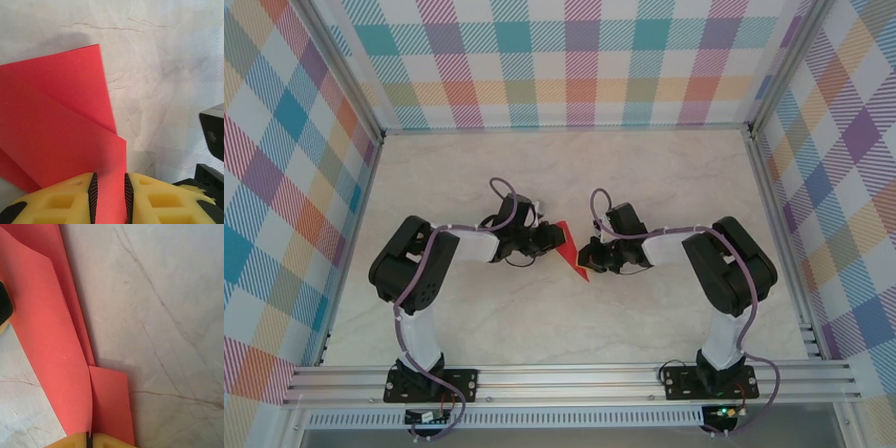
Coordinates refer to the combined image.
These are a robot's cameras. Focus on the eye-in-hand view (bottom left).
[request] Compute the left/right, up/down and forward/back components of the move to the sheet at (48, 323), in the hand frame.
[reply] Left 0.016 m; up 0.045 m; forward 0.019 m
